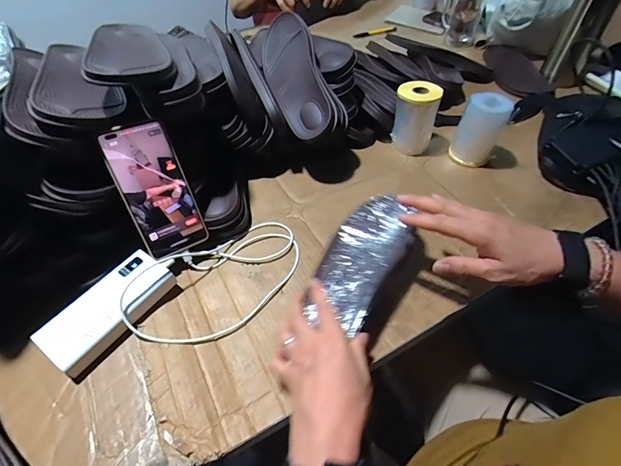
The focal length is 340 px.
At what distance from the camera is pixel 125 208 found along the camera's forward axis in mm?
415

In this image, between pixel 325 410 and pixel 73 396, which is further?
pixel 73 396

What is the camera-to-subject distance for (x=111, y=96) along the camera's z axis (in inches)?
17.07

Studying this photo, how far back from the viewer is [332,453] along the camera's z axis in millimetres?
243

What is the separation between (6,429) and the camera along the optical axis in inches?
13.29

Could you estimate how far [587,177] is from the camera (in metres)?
0.525

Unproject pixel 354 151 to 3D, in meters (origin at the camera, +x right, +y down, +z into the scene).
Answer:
(0.083, -0.153, 0.632)

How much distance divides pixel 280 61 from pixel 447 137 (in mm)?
345

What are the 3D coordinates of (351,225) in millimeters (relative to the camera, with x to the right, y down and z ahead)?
(55, -11, 453)

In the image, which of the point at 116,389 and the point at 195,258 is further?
the point at 195,258

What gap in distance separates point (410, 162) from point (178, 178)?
1.290 feet

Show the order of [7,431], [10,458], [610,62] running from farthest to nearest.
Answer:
1. [610,62]
2. [7,431]
3. [10,458]

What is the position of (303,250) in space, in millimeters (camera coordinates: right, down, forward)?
(-10, 25, 482)

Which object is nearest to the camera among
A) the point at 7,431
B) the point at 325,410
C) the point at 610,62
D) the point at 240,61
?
the point at 325,410

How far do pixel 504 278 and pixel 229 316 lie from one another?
0.310 m

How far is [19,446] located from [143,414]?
11.7 centimetres

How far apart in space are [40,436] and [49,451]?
0.020 meters

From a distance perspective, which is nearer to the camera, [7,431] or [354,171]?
[7,431]

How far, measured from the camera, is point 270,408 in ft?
1.151

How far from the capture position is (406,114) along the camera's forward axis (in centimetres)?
56.5

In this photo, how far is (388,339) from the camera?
398 mm

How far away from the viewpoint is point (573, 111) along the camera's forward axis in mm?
605

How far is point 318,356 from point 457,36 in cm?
97.5
